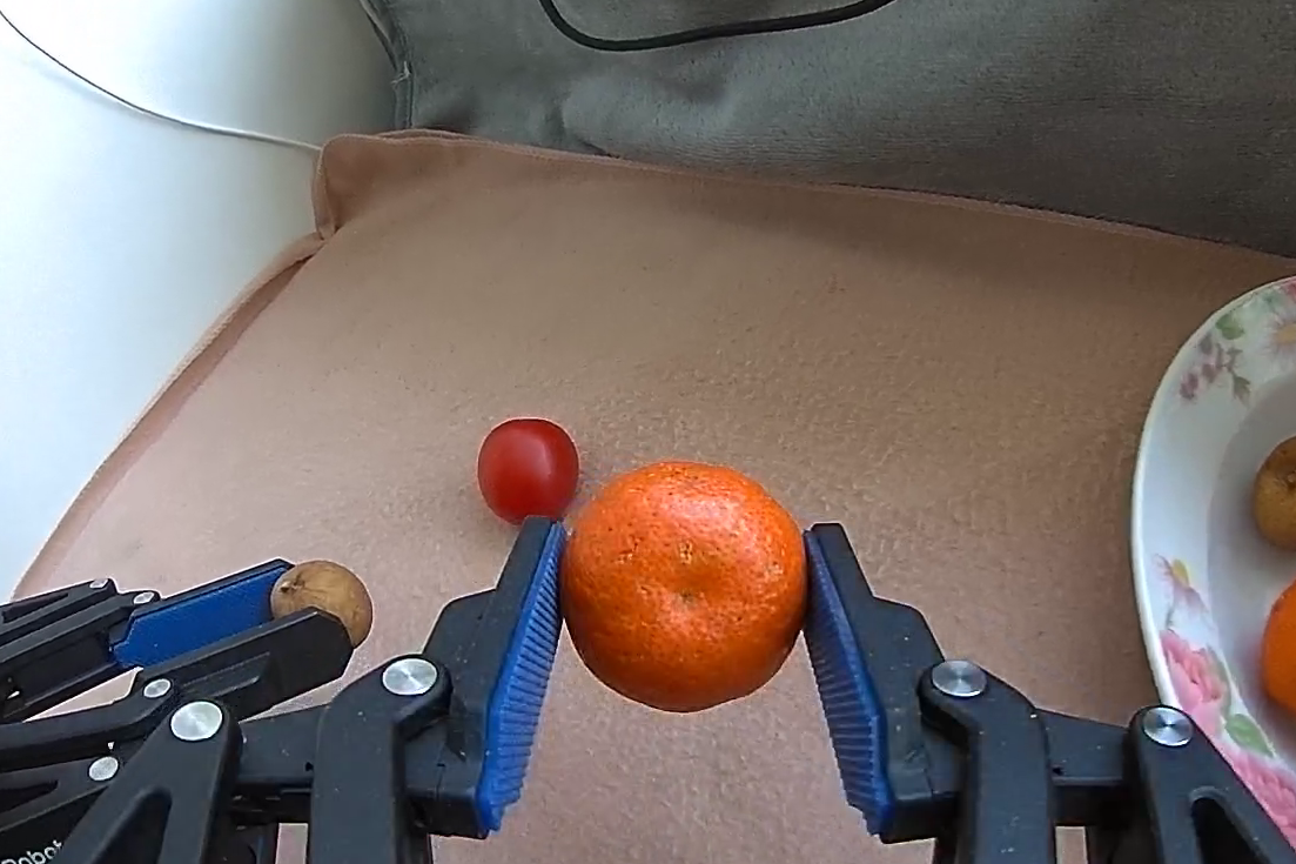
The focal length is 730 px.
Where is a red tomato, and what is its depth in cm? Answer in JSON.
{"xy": [526, 468], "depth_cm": 20.9}
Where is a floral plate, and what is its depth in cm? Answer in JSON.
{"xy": [1223, 345], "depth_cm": 15.4}
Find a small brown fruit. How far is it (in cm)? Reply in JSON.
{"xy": [324, 600], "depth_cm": 15.4}
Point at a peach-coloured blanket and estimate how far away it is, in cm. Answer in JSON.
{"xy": [788, 345], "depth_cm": 23.6}
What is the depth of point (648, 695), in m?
0.10
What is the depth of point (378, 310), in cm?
32.3
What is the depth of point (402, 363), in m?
0.29
